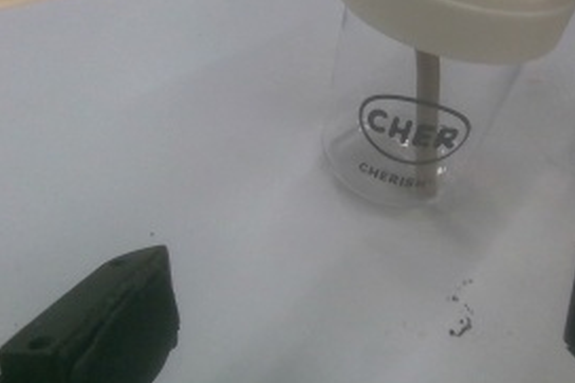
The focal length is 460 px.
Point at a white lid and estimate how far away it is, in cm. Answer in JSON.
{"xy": [476, 22], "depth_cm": 13.1}
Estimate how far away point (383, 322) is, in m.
0.181
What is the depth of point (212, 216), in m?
0.199
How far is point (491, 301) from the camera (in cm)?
19.6
